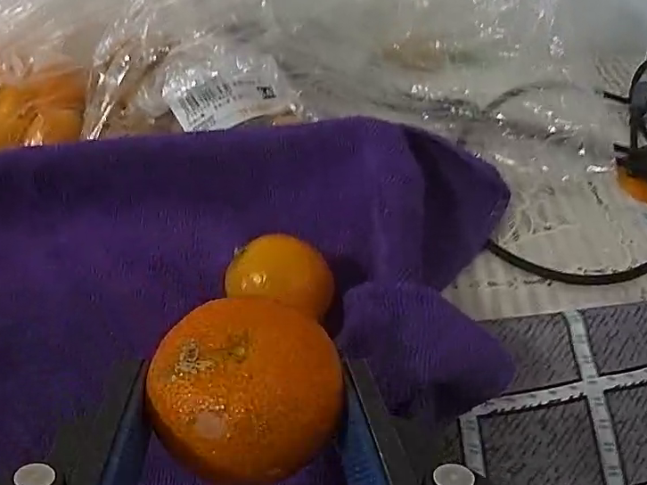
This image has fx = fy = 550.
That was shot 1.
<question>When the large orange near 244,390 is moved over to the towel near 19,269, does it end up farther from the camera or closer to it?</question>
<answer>farther</answer>
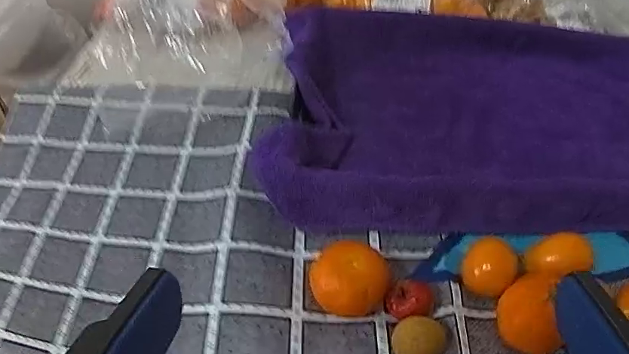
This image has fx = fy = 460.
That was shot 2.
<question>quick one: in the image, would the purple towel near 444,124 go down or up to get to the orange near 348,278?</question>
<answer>down</answer>
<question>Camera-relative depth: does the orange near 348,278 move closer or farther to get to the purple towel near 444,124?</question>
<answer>farther</answer>
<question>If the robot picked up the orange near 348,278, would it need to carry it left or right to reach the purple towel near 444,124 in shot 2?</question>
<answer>right</answer>
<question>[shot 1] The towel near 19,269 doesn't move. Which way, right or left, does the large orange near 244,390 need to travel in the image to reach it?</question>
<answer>left</answer>
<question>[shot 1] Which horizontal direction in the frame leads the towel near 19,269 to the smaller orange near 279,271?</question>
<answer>right</answer>
